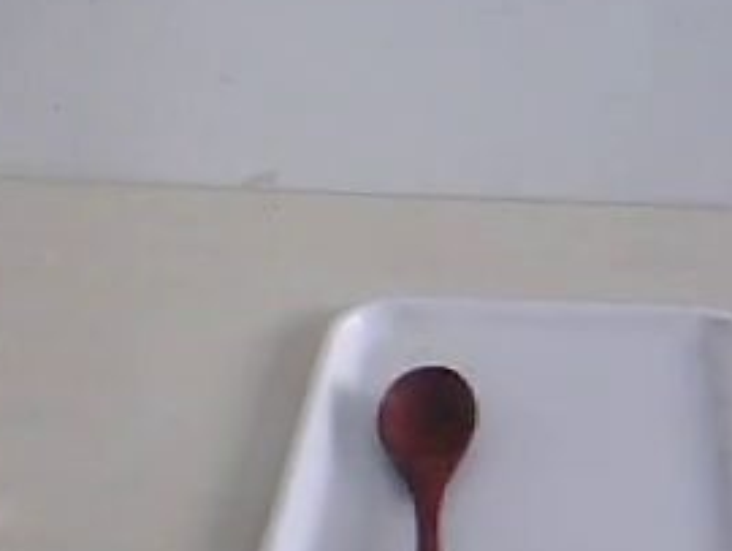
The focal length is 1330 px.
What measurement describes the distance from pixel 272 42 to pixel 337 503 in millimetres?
246

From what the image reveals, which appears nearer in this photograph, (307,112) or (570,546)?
(570,546)

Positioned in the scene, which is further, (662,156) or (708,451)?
(662,156)

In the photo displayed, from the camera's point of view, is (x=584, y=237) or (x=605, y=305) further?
(x=584, y=237)

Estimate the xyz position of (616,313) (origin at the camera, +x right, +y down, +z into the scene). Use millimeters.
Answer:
(113, 17, 605)

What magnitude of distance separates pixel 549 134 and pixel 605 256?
2.66 inches

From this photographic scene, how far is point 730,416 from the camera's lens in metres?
0.555

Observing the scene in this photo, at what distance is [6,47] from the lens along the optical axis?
0.693 m

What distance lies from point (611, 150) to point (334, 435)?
0.215 metres

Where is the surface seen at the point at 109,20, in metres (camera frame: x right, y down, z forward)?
(-0.127, -0.126, 0.670)

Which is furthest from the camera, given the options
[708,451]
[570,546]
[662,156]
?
[662,156]

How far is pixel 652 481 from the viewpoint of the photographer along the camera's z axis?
52.9 cm

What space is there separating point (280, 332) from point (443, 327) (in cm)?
7.6

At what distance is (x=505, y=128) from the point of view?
670mm

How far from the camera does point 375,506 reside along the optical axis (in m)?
0.528

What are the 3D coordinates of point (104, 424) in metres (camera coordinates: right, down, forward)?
(-0.115, 0.065, 0.581)

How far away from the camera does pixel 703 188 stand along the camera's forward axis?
0.673 m

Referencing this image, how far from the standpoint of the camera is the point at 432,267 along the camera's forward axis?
65.7cm

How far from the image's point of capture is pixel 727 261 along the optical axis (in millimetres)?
644

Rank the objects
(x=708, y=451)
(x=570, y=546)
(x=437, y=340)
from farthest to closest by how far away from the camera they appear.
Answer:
(x=437, y=340), (x=708, y=451), (x=570, y=546)

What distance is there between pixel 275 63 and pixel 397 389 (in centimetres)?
19.7

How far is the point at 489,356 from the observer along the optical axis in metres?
0.598

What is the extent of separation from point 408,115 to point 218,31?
0.336 feet
